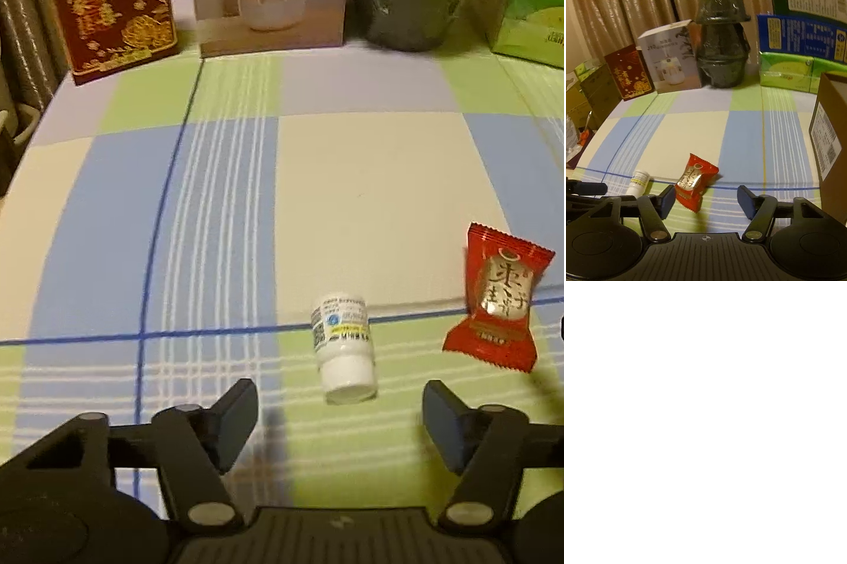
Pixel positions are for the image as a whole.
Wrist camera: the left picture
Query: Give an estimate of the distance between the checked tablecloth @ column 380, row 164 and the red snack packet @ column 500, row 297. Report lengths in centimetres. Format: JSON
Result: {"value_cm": 12.4}
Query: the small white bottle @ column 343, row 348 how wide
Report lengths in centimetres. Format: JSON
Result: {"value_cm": 2.6}
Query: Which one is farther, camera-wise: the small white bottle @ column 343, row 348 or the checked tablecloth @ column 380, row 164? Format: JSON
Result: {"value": "checked tablecloth"}
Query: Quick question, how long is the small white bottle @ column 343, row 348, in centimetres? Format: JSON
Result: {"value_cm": 5.0}
